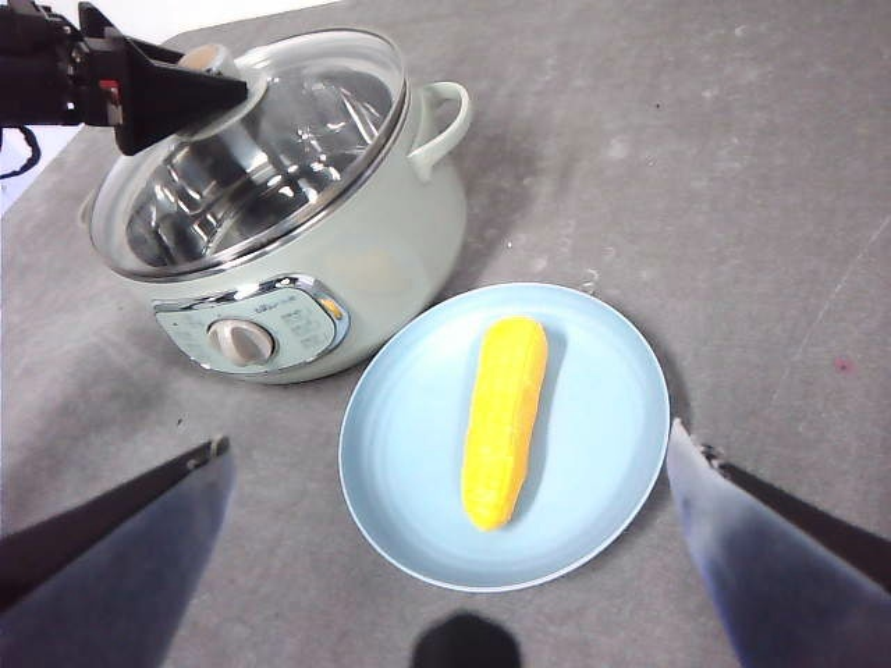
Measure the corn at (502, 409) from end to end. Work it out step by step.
Real span ≈ 12.8 cm
Endpoints: (481, 528), (520, 316)
Span in pixels = √((520 - 481)² + (528 - 316)²) = 216 px
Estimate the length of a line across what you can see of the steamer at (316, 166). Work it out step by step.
Real span ≈ 24.7 cm
Endpoints: (187, 355), (399, 48)
Span in pixels = √((399 - 187)² + (355 - 48)²) = 373 px
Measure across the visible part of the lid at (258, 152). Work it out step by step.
Real span ≈ 23.4 cm
Endpoints: (118, 271), (387, 43)
Span in pixels = √((387 - 118)² + (271 - 43)²) = 353 px
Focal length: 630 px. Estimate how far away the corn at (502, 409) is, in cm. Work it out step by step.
Depth = focal length × real span / span in pixels = 630 × 12.8 / 216 = 37.3 cm
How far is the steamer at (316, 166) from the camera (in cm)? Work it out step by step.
Depth = focal length × real span / span in pixels = 630 × 24.7 / 373 = 41.7 cm
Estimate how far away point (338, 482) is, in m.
0.406
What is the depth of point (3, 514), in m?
0.484
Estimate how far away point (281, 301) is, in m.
0.369
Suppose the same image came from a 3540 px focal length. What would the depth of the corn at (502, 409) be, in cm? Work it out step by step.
Depth = focal length × real span / span in pixels = 3540 × 12.8 / 216 = 209.8 cm
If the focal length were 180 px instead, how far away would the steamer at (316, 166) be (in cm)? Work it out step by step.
Depth = focal length × real span / span in pixels = 180 × 24.7 / 373 = 11.9 cm
